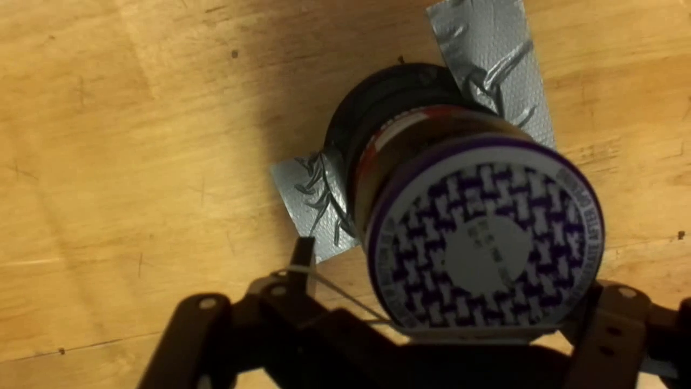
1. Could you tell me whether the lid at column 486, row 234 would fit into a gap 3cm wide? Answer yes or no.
no
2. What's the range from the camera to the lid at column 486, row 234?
about 0.104m
